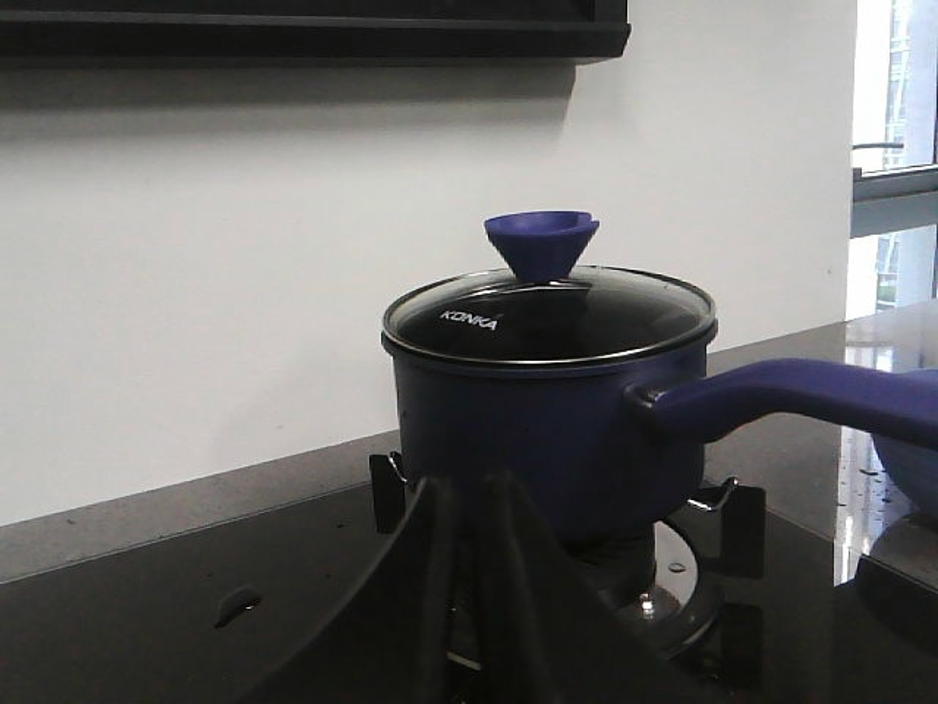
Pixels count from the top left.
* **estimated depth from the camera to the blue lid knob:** 34 centimeters
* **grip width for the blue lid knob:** 4 centimeters
